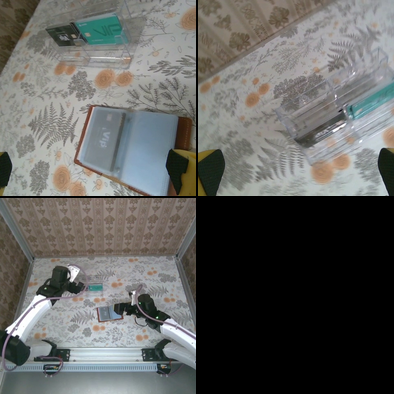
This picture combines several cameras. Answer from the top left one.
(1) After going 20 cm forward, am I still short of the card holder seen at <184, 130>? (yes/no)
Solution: No
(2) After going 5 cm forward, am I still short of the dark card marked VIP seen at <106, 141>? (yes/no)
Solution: Yes
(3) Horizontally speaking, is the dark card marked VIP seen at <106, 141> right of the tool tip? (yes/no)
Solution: Yes
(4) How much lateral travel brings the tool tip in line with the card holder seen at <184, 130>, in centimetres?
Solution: From here, 11.5 cm to the right.
